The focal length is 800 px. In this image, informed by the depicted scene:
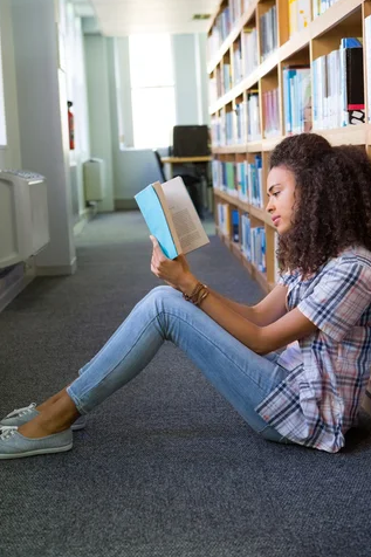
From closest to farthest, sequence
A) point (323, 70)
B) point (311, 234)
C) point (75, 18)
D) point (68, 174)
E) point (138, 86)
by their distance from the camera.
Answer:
point (311, 234) → point (323, 70) → point (68, 174) → point (75, 18) → point (138, 86)

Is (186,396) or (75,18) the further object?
(75,18)

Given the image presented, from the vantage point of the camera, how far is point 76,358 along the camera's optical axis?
306 cm

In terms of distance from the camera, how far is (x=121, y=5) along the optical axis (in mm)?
8893

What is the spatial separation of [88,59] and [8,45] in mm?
6449

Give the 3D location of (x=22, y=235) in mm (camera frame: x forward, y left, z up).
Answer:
(4069, 827, 217)

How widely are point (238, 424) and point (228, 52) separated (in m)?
4.25

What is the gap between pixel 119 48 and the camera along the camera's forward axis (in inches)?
455

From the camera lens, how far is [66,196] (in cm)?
538

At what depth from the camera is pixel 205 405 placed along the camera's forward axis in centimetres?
242

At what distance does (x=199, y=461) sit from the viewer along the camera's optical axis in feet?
6.46

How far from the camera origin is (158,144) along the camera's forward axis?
11.9 meters

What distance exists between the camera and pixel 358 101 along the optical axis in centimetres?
218

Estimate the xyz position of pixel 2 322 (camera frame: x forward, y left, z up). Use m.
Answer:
(3.83, 0.87, -0.21)

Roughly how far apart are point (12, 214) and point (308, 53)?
5.64 feet

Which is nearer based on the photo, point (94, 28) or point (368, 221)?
point (368, 221)

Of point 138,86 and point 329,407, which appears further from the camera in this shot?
point 138,86

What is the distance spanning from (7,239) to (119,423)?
203cm

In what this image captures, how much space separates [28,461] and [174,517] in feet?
1.64

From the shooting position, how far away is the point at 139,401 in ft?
8.12

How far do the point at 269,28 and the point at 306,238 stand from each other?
7.12 feet

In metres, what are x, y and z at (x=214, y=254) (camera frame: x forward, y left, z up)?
(6.13, -0.22, 0.18)

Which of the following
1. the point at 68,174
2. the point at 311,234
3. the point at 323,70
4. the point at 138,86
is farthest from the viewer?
the point at 138,86
